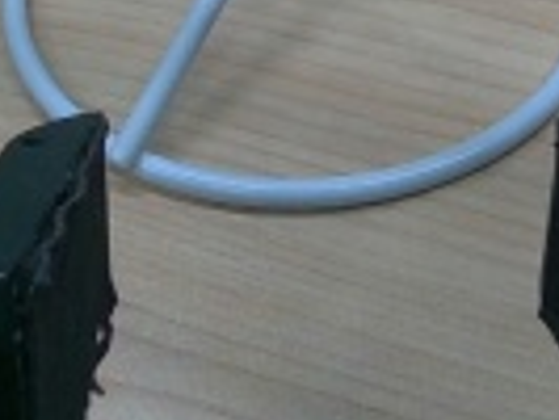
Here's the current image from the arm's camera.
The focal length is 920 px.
**Say the depth of point (6, 228). Round it.**
Approx. 8 centimetres.

**Say the depth of point (514, 283). Round it.**
Approx. 16 centimetres.

**Say the depth of point (313, 119). Round it.**
Approx. 18 centimetres.

**Say the depth of point (140, 86). Round it.**
Approx. 19 centimetres.

**Say the depth of point (245, 275). Round it.**
Approx. 16 centimetres.

**Say the depth of point (363, 90). Round it.**
Approx. 18 centimetres.

**What's the z-distance of point (401, 18) from the camera? Round it.**
Approx. 19 centimetres.

**Give an estimate of the distance between point (6, 228) and point (401, 18). Round it.**
Approx. 13 centimetres.

